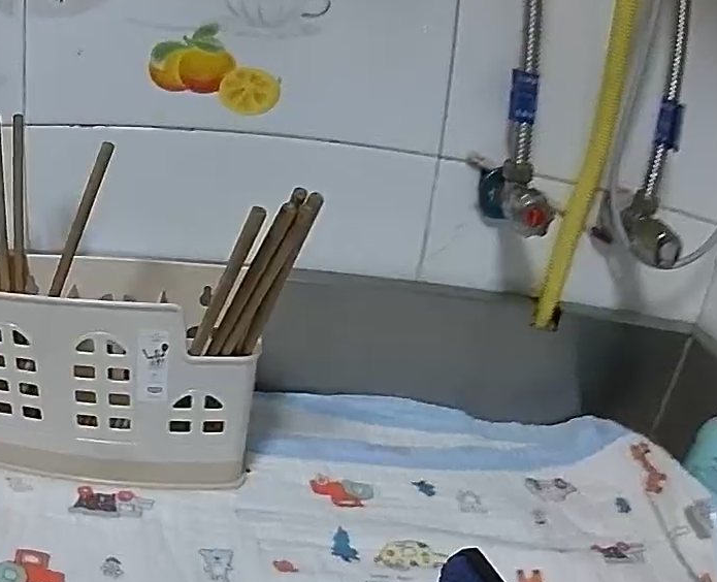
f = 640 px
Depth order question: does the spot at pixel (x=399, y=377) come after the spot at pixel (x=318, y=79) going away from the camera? yes
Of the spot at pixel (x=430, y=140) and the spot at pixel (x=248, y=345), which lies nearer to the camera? the spot at pixel (x=248, y=345)
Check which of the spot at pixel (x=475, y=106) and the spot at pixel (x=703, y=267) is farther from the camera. the spot at pixel (x=703, y=267)
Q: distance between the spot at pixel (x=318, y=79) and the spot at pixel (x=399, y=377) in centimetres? ~25.8 cm
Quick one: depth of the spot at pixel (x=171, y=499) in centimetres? ~40.2 cm
